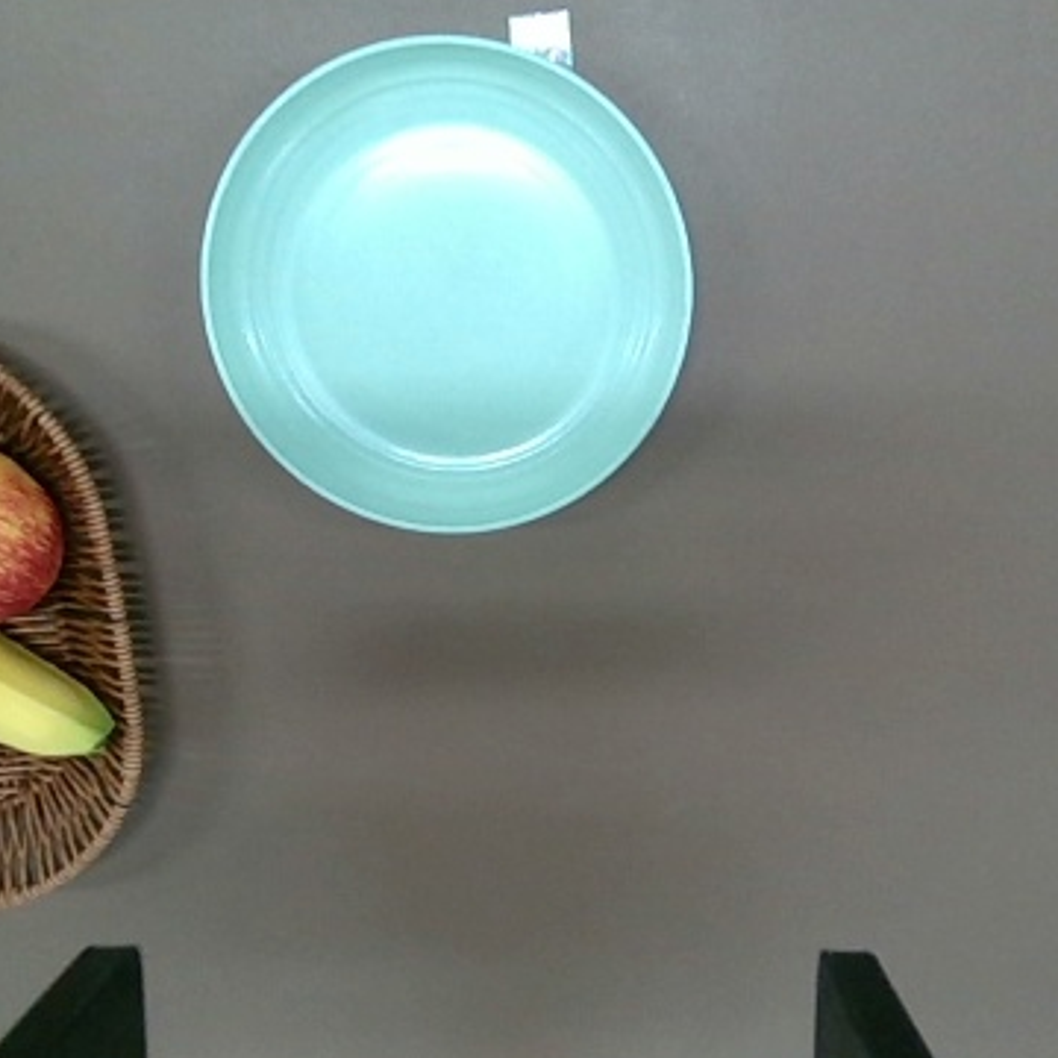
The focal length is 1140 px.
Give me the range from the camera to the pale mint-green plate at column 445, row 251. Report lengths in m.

Its depth is about 0.48 m.

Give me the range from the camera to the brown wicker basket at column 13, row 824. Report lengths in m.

Its depth is about 0.55 m.

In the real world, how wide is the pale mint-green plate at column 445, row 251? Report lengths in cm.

About 20 cm across.

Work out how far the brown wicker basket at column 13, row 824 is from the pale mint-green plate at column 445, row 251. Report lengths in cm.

That's roughly 34 cm.

